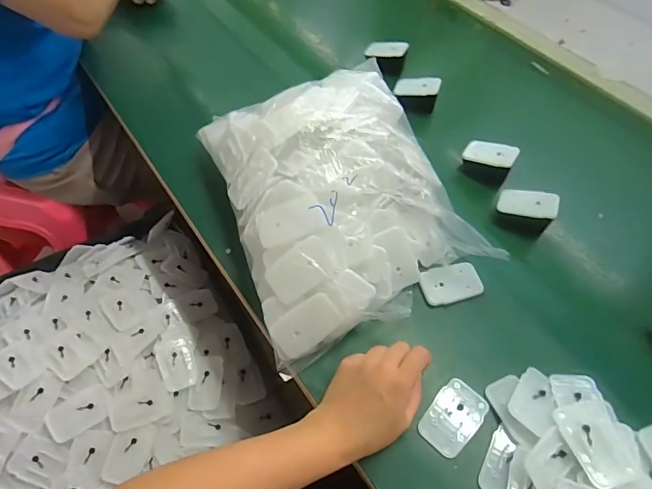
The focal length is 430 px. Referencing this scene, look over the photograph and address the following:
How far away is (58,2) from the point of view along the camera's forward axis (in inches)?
21.59

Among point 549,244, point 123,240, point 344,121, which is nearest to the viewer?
point 344,121

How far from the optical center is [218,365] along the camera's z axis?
0.584 m

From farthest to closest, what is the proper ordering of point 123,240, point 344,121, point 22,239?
1. point 22,239
2. point 123,240
3. point 344,121

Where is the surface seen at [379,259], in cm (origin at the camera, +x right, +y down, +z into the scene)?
(5.9, 1.6, 46.8)

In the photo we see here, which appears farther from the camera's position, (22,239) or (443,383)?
(22,239)

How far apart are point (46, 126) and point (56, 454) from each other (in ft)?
1.700

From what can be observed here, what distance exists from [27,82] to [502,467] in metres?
0.804

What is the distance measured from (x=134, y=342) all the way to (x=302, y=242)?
306 mm

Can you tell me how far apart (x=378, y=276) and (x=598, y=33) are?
0.747m

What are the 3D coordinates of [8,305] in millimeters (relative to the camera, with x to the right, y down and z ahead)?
(-459, 88, 619)

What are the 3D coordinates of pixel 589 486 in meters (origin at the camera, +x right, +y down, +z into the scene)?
(0.225, 0.206, 0.365)

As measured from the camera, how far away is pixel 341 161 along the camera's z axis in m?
0.448

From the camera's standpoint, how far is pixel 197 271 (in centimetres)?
69.6

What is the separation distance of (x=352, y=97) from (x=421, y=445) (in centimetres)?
38.1

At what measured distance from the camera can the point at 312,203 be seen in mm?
439

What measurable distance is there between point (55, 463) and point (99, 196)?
0.477m

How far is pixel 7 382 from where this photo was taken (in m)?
0.513

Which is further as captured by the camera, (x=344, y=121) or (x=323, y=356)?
(x=344, y=121)

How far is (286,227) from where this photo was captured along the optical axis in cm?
44.3

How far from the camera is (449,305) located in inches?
19.16

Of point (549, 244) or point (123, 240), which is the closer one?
point (549, 244)

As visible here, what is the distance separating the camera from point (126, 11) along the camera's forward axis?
77.9 cm
